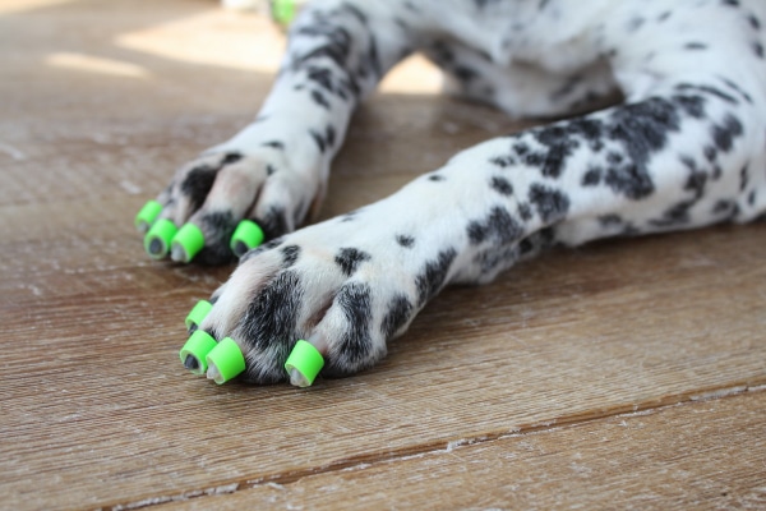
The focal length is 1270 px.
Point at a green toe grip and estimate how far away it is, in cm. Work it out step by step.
Location: (304, 363)
Edges: (303, 340), (304, 386)
Size in pixels = √((304 - 303)² + (386 - 340)²) = 46 px
Physical size ≈ 1.3 cm
Distance from the camera = focal length × physical size / size in pixels = 1270 × 1.3 / 46 = 35.9 cm
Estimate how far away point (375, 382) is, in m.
0.370
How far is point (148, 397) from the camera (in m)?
0.357
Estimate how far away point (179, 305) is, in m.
0.409
